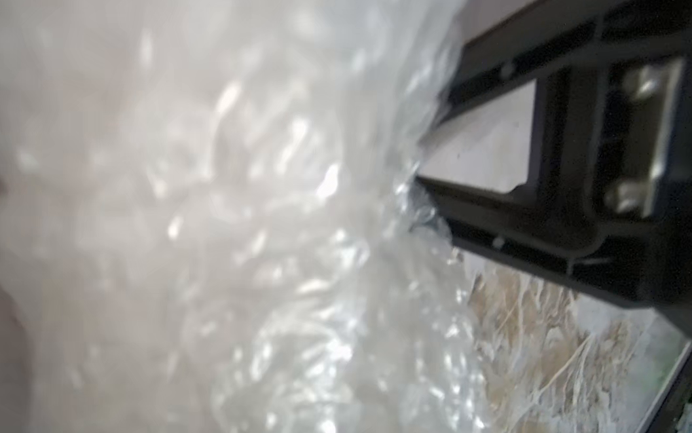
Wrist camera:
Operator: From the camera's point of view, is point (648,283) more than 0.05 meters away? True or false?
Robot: true
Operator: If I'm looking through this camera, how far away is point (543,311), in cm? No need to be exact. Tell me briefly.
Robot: In this image, the depth of point (543,311) is roughly 24 centimeters.
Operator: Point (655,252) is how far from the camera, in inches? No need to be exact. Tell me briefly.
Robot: Measured from the camera, point (655,252) is 4 inches away.
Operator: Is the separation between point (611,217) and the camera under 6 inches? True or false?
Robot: true
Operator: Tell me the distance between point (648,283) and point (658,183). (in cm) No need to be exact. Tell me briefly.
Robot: As the crow flies, point (648,283) to point (658,183) is 2 centimeters.
